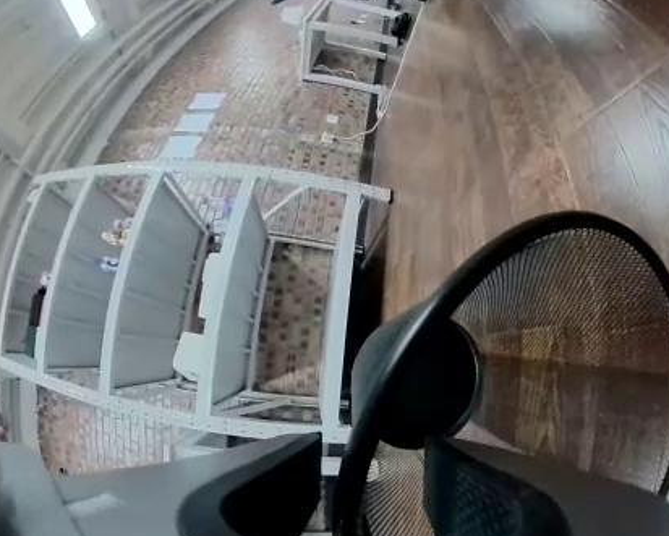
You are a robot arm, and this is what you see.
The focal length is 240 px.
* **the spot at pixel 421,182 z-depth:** 0.7 m
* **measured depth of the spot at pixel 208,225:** 1.5 m
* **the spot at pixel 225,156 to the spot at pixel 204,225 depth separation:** 0.3 m
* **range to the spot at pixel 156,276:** 1.0 m
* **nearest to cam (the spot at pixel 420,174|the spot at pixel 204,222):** the spot at pixel 420,174
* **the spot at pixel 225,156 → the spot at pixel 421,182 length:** 1.6 m
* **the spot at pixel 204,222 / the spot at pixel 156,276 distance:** 0.5 m
